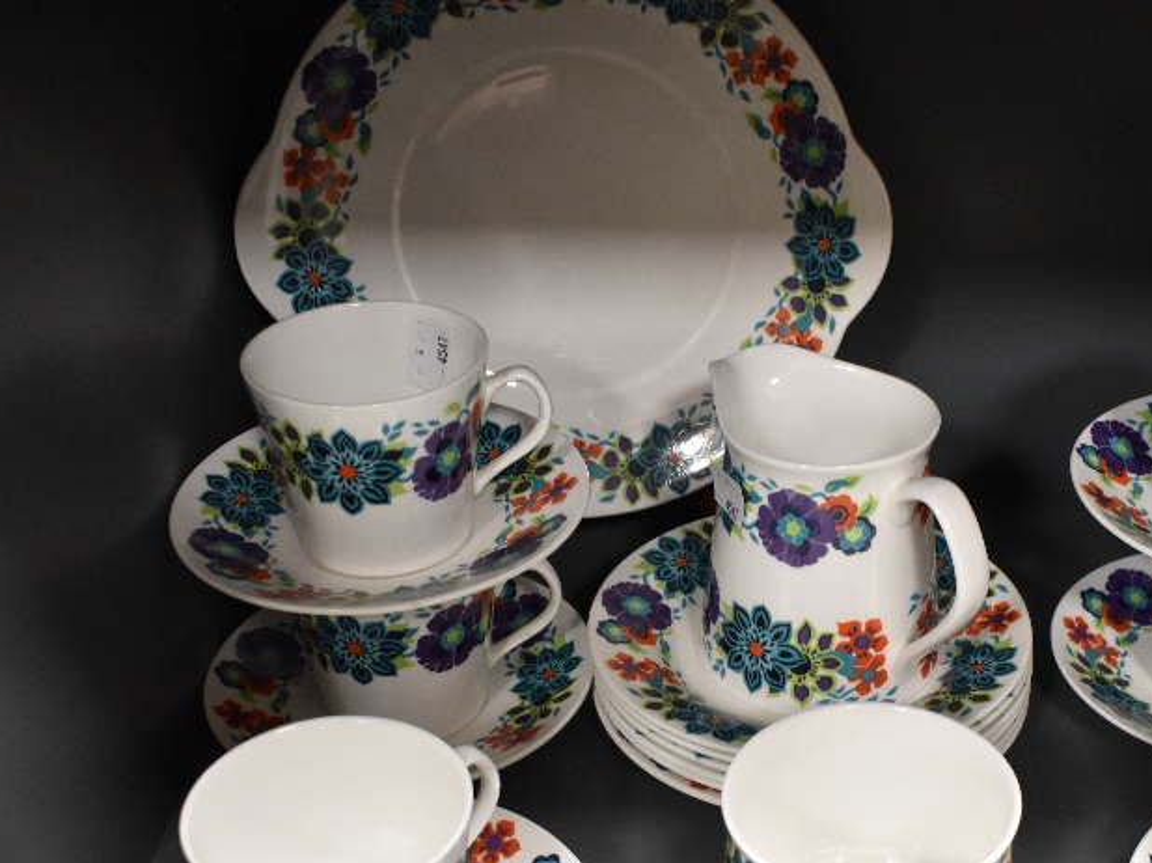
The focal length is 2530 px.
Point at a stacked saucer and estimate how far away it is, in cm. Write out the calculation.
Position in the image: (694, 703)
Opposite edges: (597, 662), (1029, 670)
Size in the image = sqrt((1029 - 597)**2 + (670 - 662)**2) = 432 px
Actual size ~ 15.1 cm
Depth = focal length * actual size / size in the image = 2530 * 15.1 / 432 = 88.4 cm
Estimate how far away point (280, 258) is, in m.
0.91
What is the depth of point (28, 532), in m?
0.75
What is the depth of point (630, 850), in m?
0.85
